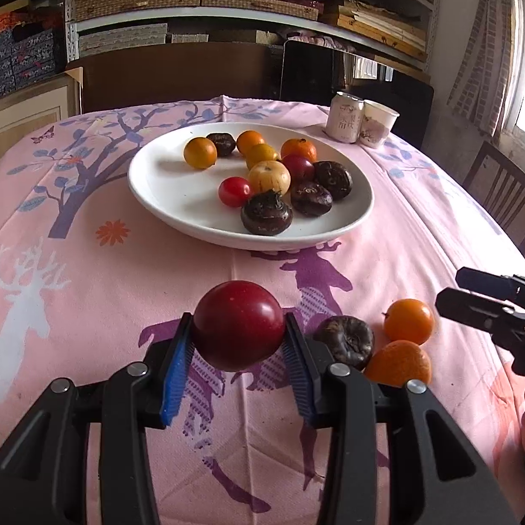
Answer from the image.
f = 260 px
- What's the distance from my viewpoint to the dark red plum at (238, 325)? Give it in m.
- The dark red plum at (238, 325) sits about 0.097m away.
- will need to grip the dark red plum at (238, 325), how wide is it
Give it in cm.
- Looks like 3.8cm.
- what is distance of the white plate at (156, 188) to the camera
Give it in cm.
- It's 25.0cm away.
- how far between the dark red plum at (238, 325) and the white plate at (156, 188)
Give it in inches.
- Roughly 7.8in.
